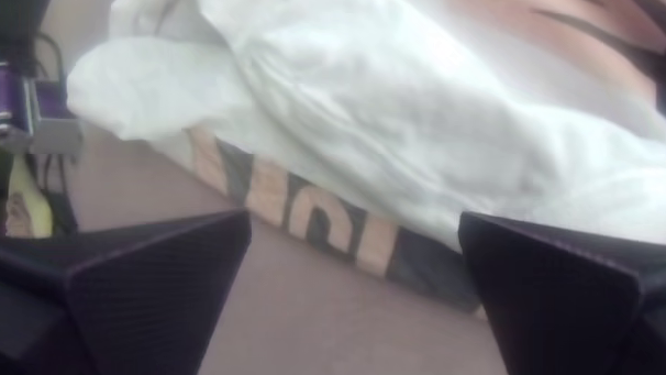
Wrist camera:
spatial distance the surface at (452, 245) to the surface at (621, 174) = 8.3 centimetres
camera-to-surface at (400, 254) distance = 18.5 centimetres
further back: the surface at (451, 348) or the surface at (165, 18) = the surface at (165, 18)
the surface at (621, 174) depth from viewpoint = 12.6 centimetres
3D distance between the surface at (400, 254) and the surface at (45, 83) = 42.5 centimetres
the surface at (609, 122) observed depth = 12.8 centimetres
